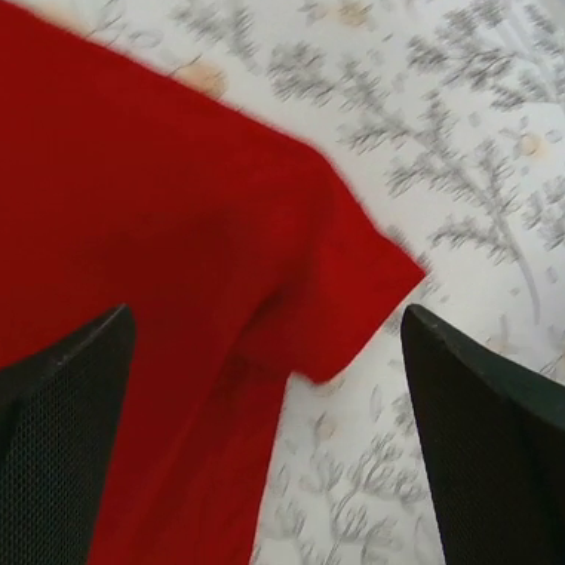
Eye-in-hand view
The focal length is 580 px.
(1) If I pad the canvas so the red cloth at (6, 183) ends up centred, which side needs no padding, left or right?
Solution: right
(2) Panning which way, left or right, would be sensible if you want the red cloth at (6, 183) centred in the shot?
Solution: left
